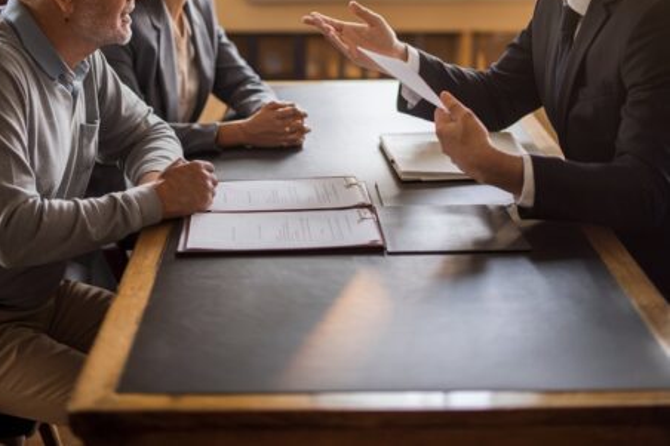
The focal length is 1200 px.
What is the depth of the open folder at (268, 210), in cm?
203.9
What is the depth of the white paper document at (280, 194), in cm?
217.2
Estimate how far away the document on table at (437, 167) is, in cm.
243.4
